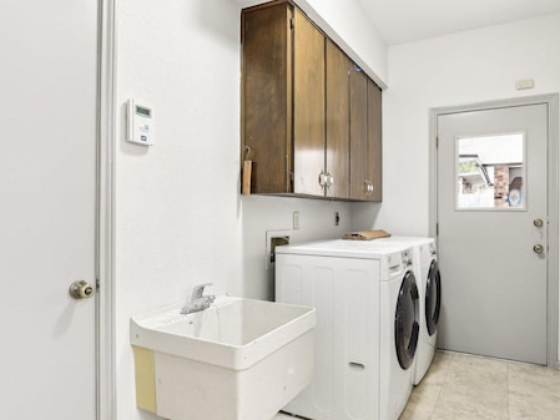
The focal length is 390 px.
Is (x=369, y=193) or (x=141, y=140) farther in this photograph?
(x=369, y=193)

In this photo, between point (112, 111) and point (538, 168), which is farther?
point (538, 168)

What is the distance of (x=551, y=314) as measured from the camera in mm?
2781

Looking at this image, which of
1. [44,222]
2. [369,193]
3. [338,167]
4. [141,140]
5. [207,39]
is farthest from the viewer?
[369,193]

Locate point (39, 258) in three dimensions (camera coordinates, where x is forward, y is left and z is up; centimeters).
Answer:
(127, 75, -15)

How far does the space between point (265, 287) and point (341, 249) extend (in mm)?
525

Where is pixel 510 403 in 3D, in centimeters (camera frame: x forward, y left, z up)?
(227, -142, -119)

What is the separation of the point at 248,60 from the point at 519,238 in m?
2.42

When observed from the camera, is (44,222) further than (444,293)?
No

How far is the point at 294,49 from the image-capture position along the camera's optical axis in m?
2.07

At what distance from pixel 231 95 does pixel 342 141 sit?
926 millimetres

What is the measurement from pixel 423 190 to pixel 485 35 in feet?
4.38

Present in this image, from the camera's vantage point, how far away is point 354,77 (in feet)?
9.41

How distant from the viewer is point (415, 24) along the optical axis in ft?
9.94

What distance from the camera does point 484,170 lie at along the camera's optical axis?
3.04 meters

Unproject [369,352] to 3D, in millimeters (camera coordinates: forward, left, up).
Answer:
(1943, -463, -726)

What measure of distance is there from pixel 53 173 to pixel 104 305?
19.6 inches

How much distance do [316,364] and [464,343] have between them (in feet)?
5.49

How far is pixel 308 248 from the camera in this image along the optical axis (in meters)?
2.19

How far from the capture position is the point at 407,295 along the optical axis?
7.19 ft

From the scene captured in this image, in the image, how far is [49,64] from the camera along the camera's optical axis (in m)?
1.29

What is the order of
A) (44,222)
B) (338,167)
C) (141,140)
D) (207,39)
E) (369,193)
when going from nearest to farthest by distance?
(44,222)
(141,140)
(207,39)
(338,167)
(369,193)

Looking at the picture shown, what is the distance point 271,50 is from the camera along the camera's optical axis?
2.07 meters
